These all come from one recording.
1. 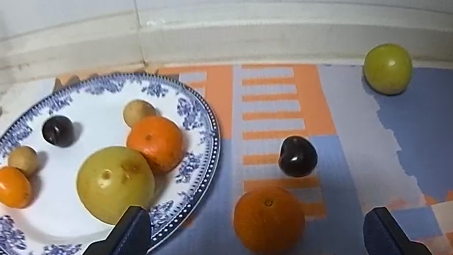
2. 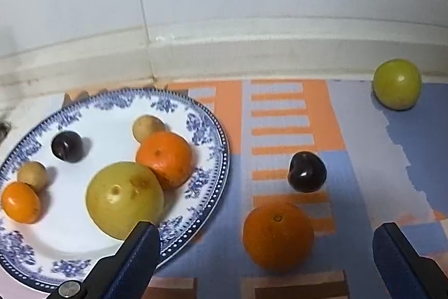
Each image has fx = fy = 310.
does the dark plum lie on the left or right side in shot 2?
Right.

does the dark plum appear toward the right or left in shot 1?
Right.

